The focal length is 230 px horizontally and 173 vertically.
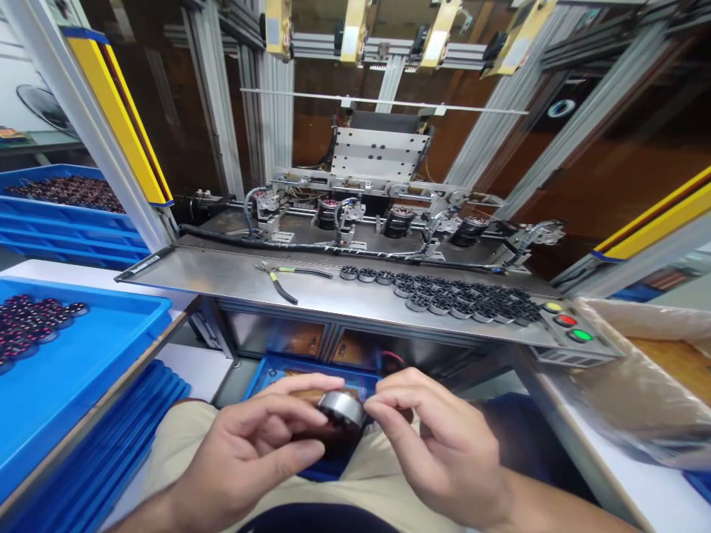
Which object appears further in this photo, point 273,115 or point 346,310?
point 273,115

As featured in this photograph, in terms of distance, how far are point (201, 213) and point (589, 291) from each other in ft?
3.098

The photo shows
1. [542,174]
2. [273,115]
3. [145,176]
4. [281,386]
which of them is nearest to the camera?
[281,386]

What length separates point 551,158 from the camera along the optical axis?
0.773 m

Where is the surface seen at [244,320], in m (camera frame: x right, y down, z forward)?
(-0.476, 0.309, 0.913)

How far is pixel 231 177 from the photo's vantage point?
0.754 meters

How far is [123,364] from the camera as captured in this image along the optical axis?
0.318 metres

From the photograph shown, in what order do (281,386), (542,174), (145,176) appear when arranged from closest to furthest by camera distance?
(281,386), (145,176), (542,174)

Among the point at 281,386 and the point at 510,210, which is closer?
the point at 281,386

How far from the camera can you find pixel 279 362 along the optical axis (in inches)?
39.24

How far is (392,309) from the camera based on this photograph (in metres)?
0.416

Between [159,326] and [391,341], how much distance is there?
96.7 cm

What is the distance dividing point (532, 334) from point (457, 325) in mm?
134

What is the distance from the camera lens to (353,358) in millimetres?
1250

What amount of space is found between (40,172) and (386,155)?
1.163 m

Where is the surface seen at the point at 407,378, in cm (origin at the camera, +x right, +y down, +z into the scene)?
(3.7, 11.5, 18.6)

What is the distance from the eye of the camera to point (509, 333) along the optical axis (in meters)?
0.450

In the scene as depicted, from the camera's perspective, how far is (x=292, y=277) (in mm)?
440

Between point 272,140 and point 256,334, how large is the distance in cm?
118.2

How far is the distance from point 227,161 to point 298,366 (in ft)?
3.662

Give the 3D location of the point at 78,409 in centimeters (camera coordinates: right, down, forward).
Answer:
(-38.3, 26.4, 25.4)

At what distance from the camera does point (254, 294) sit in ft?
1.260
